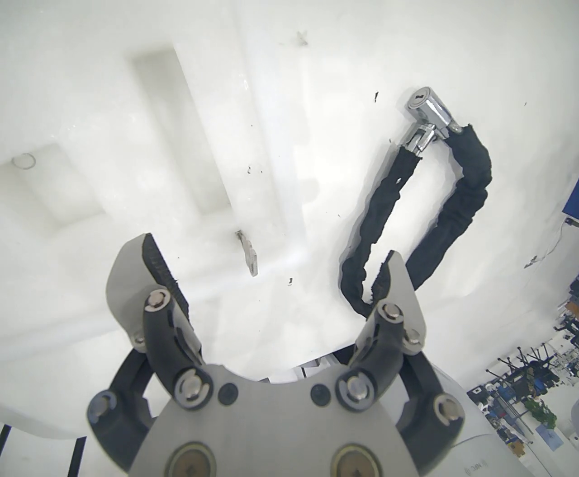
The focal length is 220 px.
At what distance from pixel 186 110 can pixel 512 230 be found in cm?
47.2

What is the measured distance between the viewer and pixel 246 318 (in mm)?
258

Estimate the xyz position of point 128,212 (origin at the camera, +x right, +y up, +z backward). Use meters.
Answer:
(-0.087, 0.017, -0.123)

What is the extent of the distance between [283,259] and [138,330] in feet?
0.502

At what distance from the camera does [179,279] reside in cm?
15.7

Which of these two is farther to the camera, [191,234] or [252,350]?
[252,350]

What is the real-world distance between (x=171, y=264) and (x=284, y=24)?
16.7 centimetres

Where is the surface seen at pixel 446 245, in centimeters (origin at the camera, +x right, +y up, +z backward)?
(19.9, -0.4, -24.7)

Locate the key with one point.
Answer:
(248, 256)

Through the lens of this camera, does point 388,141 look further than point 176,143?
Yes

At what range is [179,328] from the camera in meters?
0.081

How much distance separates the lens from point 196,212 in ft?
0.446

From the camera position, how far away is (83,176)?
107 millimetres

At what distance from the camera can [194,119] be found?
10.8cm

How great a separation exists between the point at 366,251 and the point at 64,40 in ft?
0.828

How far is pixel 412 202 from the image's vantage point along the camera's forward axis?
0.226m

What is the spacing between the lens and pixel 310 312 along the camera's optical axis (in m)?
0.284

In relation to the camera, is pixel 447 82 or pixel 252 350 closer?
pixel 447 82
